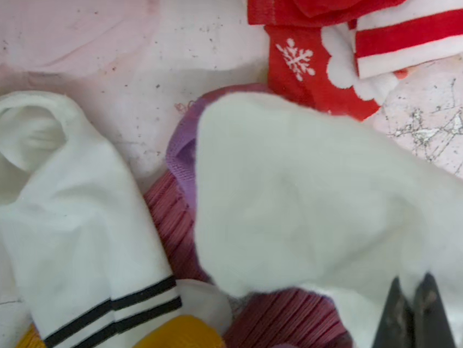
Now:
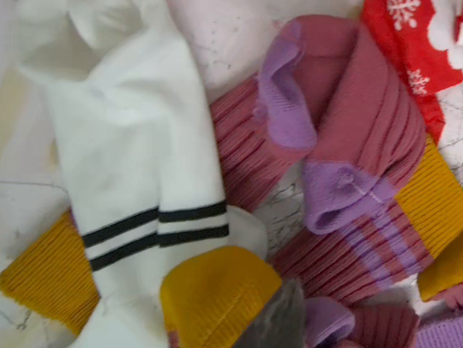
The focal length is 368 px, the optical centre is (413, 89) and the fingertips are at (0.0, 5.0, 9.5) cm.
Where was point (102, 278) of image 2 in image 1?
out of view
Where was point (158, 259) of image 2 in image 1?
[118, 346]
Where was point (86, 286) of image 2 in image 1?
out of view
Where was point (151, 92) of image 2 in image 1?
[82, 196]
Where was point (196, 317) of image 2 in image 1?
out of view
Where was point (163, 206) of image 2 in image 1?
[113, 295]
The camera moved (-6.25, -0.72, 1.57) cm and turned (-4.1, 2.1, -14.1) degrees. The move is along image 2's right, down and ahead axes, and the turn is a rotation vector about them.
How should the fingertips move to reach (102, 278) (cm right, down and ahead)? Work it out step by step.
Match in image 1: out of view, so can't triangulate
Depth by eye: about 16.6 cm
Right of the camera: about -14.1 cm
Down from the camera: about 8.0 cm
Offset = (right, down, depth) - fingertips = (-14.1, 8.0, 16.6) - (0.0, 5.0, 9.5) = (-14.1, 3.0, 7.1) cm
Would the fingertips close on that exact spot? no
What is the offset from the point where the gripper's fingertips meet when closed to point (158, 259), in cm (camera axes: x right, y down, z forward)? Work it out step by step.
Match in image 1: (118, 346)
Lens distortion: small
Without the rotation = (118, 346) rotated by (4.1, -2.1, 14.1) degrees = (57, 237)
Shift in x = 57 - 158 = -101 px
Pixels from centre = 57 - 413 = -356 px
Depth = (focal length * move right - pixels from centre * move ahead) / shift = (368 * (-6.25) - (-356) * 1.57) / (-101) = (-2300 - (-558.92)) / (-101) = -1741.08 / (-101) = 17.2 cm
Right of the camera: about -11.9 cm
Down from the camera: about 7.5 cm
Offset = (right, down, depth) - fingertips = (-11.9, 7.5, 17.2) - (0.0, 5.0, 9.5) = (-11.9, 2.5, 7.7) cm
Would the fingertips close on that exact spot? no
